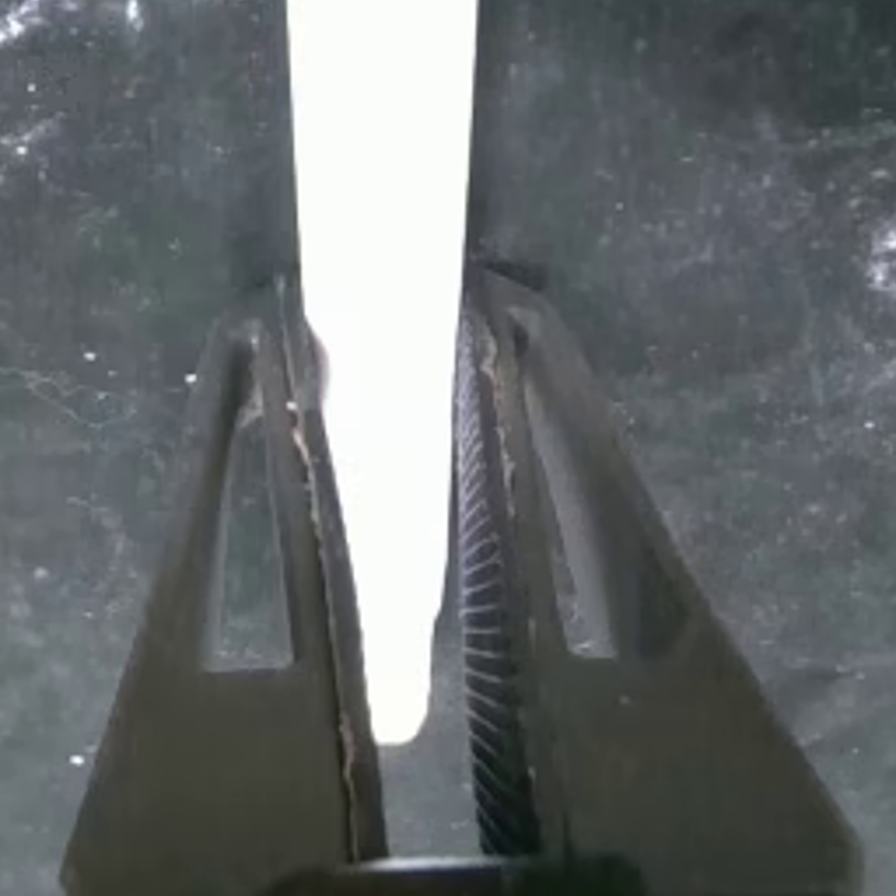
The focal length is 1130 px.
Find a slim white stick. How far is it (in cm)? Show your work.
Position in the image: (379, 113)
Edges: (299, 236), (463, 236)
Size in pixels = 463 − 299 = 164 px
Actual size ≈ 1.6 cm
Depth = focal length × actual size ÷ size in pixels = 1130 × 1.6 ÷ 164 = 11.0 cm
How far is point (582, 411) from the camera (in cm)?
9.8
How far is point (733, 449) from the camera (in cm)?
14.1
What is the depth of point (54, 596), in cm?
15.5
